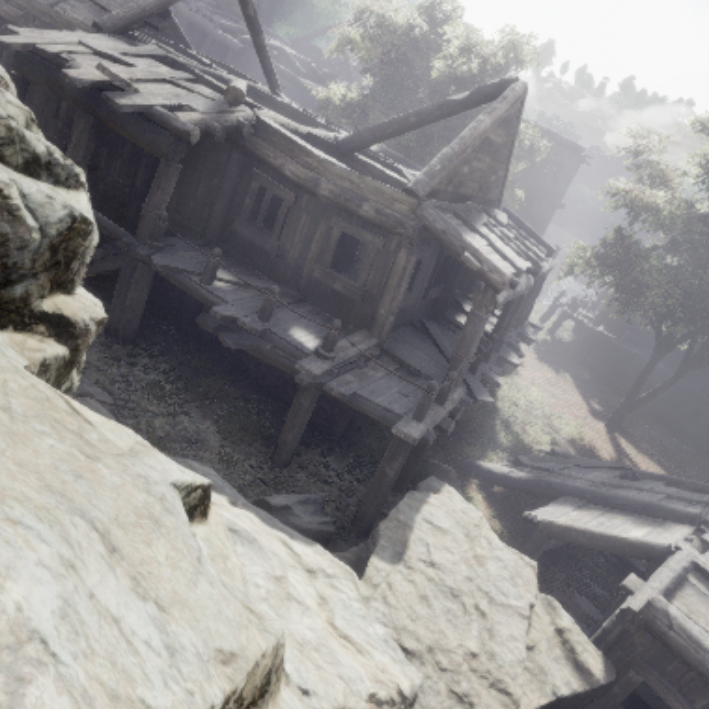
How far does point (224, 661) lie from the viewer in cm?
211

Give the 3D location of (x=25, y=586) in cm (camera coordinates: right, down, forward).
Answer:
(-97, 68, 167)

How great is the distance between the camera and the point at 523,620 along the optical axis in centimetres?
887

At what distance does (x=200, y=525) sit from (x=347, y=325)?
9.94 m

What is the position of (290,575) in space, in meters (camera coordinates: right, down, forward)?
(-0.85, 2.91, 7.53)

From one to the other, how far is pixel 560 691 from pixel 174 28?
24557mm

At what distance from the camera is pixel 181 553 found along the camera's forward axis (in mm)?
2656

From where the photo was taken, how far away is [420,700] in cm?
703

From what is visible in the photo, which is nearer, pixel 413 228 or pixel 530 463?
pixel 413 228

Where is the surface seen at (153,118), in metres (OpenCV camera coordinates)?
(-4.01, -4.63, 12.27)

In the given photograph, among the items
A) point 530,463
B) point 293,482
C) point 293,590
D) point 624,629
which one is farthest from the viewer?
point 530,463

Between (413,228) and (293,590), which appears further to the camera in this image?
(413,228)

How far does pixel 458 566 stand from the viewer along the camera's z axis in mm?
9358

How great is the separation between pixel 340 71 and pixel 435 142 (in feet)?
68.6

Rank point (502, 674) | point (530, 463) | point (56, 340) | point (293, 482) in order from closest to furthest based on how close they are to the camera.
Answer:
point (56, 340)
point (502, 674)
point (293, 482)
point (530, 463)

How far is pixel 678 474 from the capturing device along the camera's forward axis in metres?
25.5

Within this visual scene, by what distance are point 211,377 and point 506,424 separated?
37.2ft

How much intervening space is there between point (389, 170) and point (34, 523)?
14981mm

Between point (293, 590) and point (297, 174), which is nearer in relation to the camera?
point (293, 590)

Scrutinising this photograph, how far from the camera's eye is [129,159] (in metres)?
15.5

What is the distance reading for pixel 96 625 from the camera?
5.72 ft

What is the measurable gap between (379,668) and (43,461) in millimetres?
5747

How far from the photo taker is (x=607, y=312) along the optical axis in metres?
31.8
